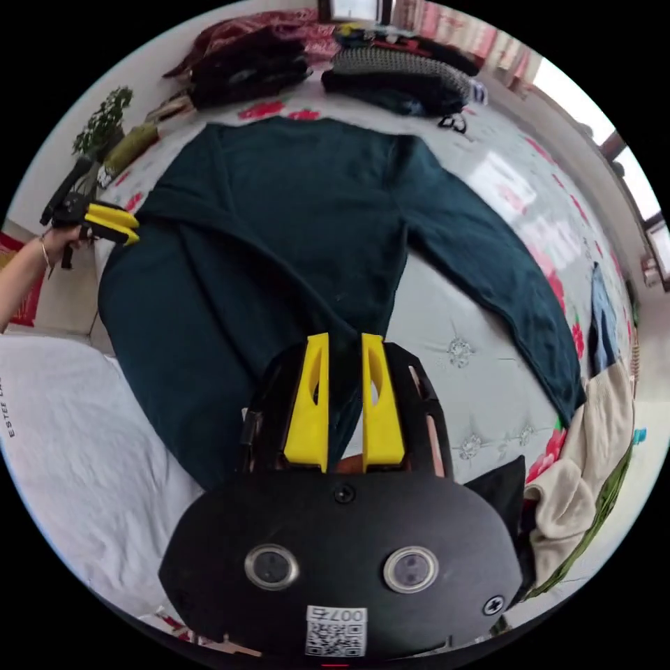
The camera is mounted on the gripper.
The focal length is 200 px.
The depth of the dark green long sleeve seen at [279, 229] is 24.2 centimeters.
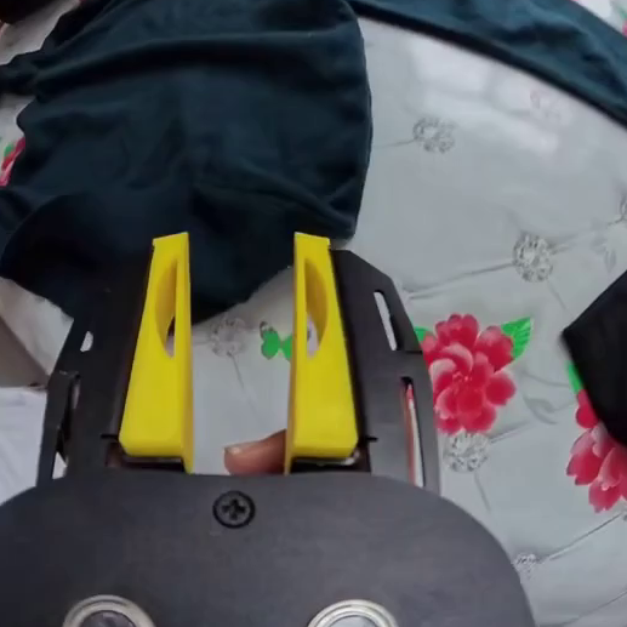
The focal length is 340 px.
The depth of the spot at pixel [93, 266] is 34.3 centimeters.
